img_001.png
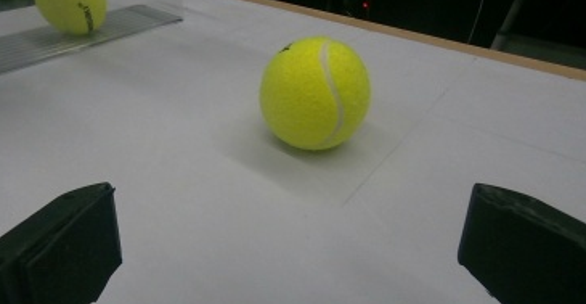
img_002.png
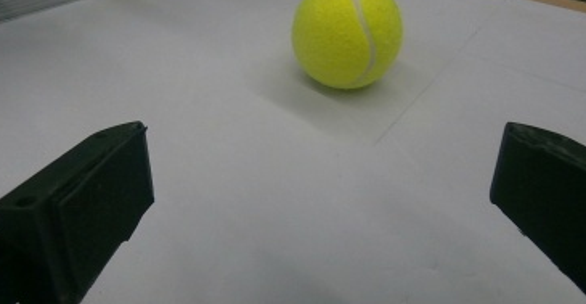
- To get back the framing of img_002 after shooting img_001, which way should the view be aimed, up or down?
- Down
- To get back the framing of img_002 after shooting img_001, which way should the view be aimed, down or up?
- Down
